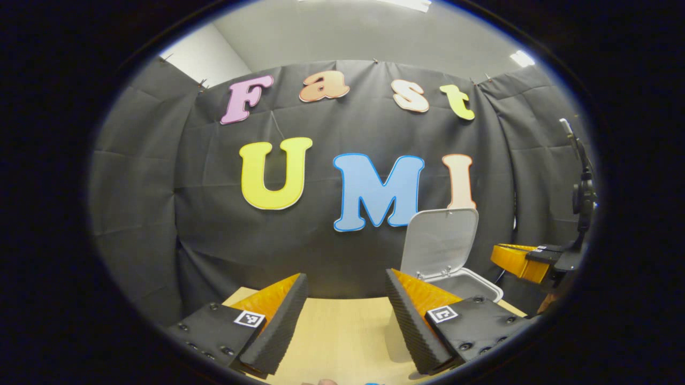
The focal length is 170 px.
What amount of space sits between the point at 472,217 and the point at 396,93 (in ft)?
2.59

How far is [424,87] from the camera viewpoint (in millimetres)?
747

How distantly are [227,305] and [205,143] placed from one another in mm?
948

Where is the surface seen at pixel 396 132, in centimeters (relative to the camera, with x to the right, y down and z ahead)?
(25.3, -34.3, 72.4)

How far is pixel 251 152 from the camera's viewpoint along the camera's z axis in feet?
2.27

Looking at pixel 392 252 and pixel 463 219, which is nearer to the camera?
pixel 463 219

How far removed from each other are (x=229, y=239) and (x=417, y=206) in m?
0.90

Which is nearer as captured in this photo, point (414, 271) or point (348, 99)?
point (414, 271)

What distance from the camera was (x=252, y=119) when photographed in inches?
27.74

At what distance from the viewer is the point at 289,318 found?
81mm

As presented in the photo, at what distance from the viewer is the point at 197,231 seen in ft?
2.17

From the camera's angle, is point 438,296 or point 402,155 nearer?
point 438,296

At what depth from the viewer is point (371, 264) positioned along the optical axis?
69.0cm

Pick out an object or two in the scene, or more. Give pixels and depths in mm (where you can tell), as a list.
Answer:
- garbage bin [471,283]: 316 mm
- wooden bench [342,331]

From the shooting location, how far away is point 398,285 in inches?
4.34

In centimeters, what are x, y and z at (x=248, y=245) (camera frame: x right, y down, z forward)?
(-42.9, 25.2, 67.3)

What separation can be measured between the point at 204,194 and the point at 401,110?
3.663 ft

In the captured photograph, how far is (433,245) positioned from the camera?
1.268ft
